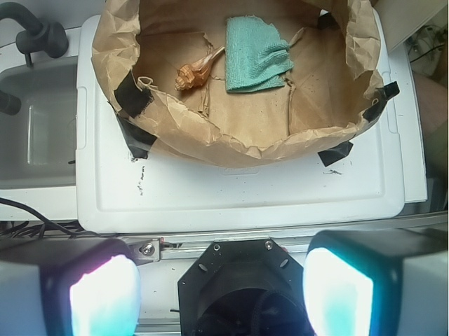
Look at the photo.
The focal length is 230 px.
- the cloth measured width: 3 inches
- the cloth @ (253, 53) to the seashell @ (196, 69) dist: 3 inches
